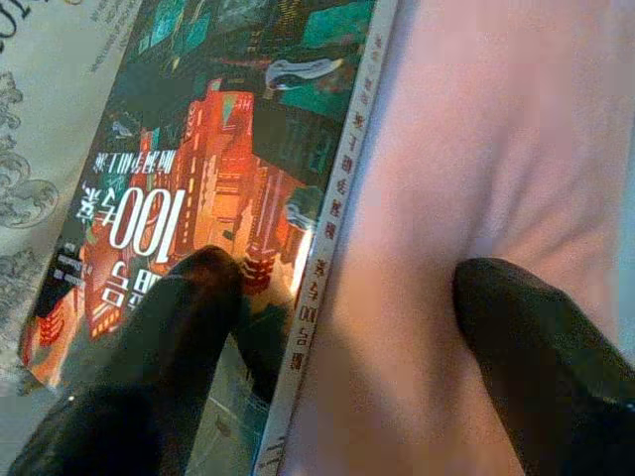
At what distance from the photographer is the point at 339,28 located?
10.0 centimetres

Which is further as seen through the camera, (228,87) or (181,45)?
(181,45)

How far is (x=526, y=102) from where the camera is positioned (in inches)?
4.24

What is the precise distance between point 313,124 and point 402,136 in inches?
0.88

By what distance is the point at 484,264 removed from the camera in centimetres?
9.3

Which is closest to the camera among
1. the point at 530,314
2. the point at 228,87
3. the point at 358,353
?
the point at 530,314

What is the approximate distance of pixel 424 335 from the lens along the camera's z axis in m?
0.093

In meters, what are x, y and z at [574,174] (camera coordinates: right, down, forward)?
(0.070, -0.016, 0.106)

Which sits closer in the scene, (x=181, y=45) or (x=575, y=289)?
(x=575, y=289)

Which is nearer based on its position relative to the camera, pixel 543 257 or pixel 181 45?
pixel 543 257

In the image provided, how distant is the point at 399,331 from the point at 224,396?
44 millimetres

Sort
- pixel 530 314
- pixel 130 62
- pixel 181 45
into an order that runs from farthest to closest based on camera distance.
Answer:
pixel 130 62
pixel 181 45
pixel 530 314

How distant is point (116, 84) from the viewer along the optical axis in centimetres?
19.1

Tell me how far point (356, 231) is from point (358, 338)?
0.025m

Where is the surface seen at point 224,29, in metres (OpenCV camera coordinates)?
(-0.031, -0.070, 0.137)

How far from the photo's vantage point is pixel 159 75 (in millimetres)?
163

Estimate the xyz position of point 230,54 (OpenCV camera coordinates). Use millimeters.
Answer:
(-28, -59, 130)

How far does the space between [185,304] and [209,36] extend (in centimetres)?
11.1

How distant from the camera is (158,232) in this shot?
13.3 centimetres

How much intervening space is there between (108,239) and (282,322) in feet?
0.320

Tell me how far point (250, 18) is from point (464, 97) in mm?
73

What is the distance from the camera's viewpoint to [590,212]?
107mm

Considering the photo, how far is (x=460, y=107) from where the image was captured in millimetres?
103
